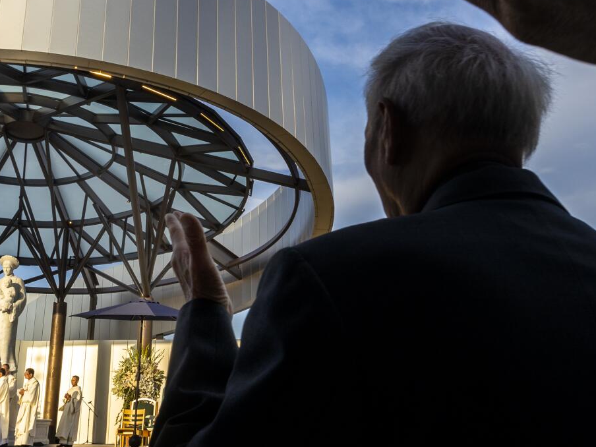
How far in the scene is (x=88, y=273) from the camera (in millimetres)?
27641

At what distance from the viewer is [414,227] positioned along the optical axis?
1.05 m

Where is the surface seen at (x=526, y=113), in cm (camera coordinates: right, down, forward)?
(42, -20, 133)

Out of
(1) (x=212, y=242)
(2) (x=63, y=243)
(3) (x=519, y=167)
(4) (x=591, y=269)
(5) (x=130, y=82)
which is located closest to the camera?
(4) (x=591, y=269)

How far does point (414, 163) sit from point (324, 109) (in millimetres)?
15217

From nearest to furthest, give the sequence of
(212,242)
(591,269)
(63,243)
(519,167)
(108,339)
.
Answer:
(591,269) → (519,167) → (212,242) → (63,243) → (108,339)

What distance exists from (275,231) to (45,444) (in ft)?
28.8

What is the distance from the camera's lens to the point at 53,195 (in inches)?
891

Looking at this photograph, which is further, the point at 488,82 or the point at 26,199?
the point at 26,199

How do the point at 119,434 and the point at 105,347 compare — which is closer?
the point at 119,434

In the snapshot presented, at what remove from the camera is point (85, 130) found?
60.3 feet

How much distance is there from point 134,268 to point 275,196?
878 centimetres

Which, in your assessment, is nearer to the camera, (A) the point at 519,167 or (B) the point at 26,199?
(A) the point at 519,167

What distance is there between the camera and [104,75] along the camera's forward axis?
12523mm

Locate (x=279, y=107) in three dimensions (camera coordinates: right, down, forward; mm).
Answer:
(-381, -2264, 13696)

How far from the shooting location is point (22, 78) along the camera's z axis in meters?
14.3

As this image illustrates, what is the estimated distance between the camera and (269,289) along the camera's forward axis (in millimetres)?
1012

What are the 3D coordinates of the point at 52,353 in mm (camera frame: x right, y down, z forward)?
(-8067, 4222, 23184)

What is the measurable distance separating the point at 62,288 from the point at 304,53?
14.8 meters

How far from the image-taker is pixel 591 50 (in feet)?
2.34

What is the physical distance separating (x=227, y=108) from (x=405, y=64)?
1199 cm

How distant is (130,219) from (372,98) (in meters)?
24.3

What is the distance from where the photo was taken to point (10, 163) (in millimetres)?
23080
